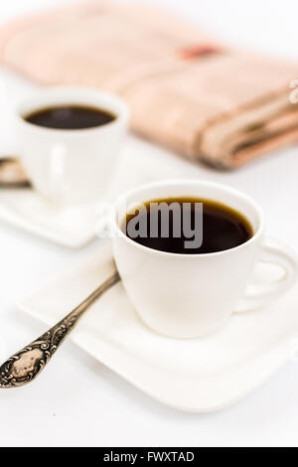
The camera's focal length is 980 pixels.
Width-wise, the white coffee cup near (x=71, y=148) comes in at 0.068 meters.
The white coffee cup near (x=71, y=148) has a depth from the camera of 0.554 meters.
